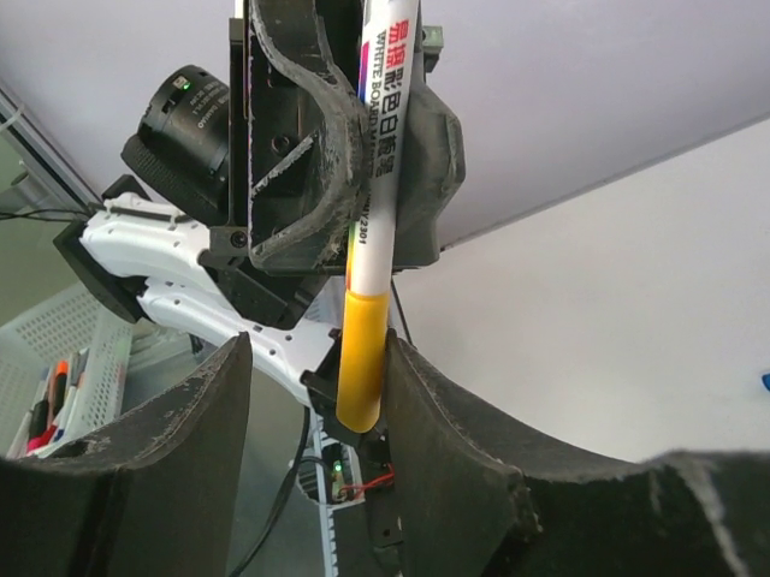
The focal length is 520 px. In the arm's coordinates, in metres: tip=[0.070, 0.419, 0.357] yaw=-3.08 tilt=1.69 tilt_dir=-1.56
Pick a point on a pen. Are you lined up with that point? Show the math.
Pen: pixel (379, 23)
Where the gripper would land if lowered straight down: below the picture
Error right in the picture ≈ 0.048 m
Error up in the picture ≈ 0.012 m
Picture right, in the arm's axes = (cos(yaw), sin(yaw)) = (cos(-3.08), sin(-3.08)) = (-0.998, -0.062)
Picture up, in the arm's axes = (-sin(yaw), cos(yaw)) = (0.062, -0.998)
Move = error right × picture right + error up × picture up = 0.048 × (-0.998, -0.062) + 0.012 × (0.062, -0.998) = (-0.047, -0.015) m
Goal = tip + move = (0.070, 0.419) + (-0.047, -0.015) = (0.023, 0.404) m
Length of the move = √((-0.047)² + (-0.015)²) = 0.049 m
Lined up (within 0.02 m)? 0.049 ≥ 0.02, so no
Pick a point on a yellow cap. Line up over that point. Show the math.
Yellow cap: pixel (365, 319)
Where the gripper would land if lowered straight down: below the picture
Error right in the picture ≈ 0.020 m
Error up in the picture ≈ -0.009 m (as if seen from straight overhead; perspective puts the point's pixel above the landing spot)
Picture right, in the arm's axes = (cos(yaw), sin(yaw)) = (cos(-3.08), sin(-3.08)) = (-0.998, -0.062)
Picture up, in the arm's axes = (-sin(yaw), cos(yaw)) = (0.062, -0.998)
Move = error right × picture right + error up × picture up = 0.020 × (-0.998, -0.062) + (-0.009) × (0.062, -0.998) = (-0.021, 0.008) m
Goal = tip + move = (0.070, 0.419) + (-0.021, 0.008) = (0.049, 0.427) m
Length of the move = √((-0.021)² + 0.008²) = 0.022 m
Already lined up (within 0.02 m)? 0.022 ≥ 0.02, so no
